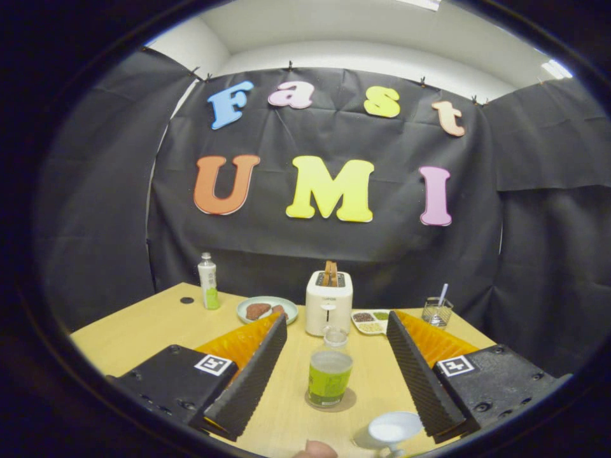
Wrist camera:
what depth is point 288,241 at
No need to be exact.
79 centimeters
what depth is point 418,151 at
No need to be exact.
77 centimeters
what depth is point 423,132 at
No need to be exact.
76 centimeters
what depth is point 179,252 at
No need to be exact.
82 centimeters
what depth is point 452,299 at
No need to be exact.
71 centimeters
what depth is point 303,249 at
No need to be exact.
78 centimeters
